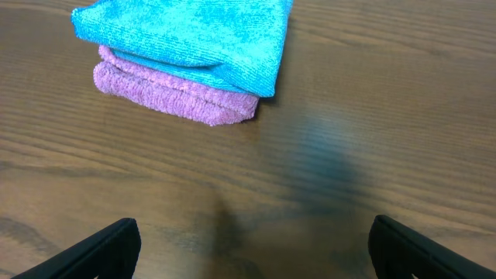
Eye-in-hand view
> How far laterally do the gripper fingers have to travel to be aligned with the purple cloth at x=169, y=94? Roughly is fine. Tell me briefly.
My estimate is 0.07 m left.
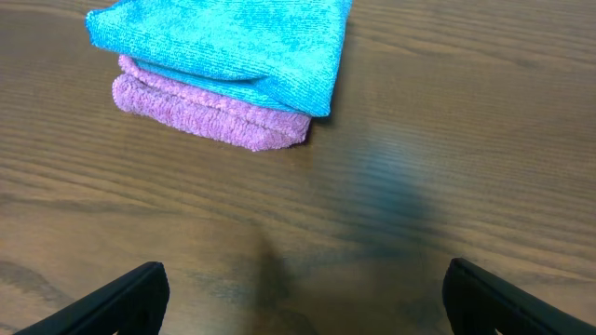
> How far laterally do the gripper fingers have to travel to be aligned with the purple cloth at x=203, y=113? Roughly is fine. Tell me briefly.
My estimate is 0.07 m left.
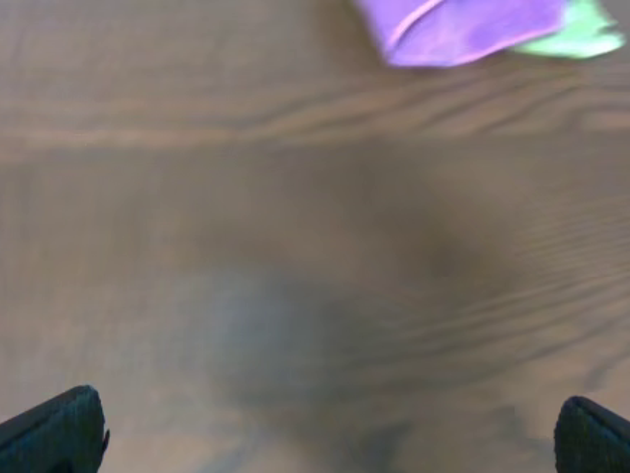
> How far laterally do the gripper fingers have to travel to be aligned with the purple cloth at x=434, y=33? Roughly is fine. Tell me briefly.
My estimate is 0.08 m right.
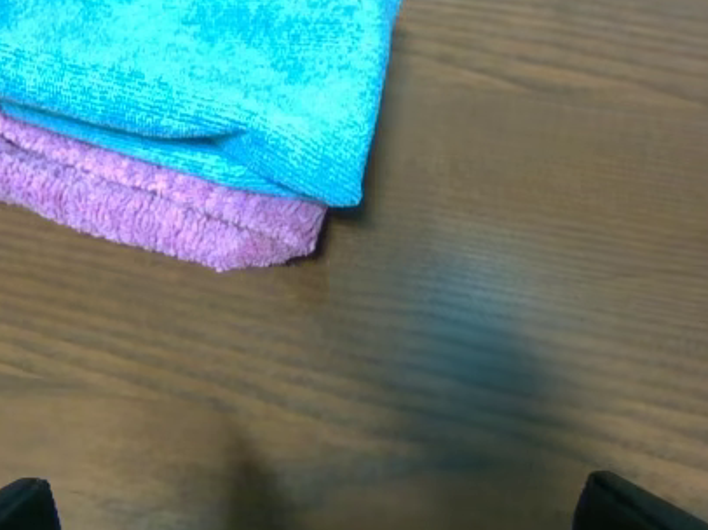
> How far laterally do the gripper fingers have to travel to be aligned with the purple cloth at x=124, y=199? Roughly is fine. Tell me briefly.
My estimate is 0.07 m left.
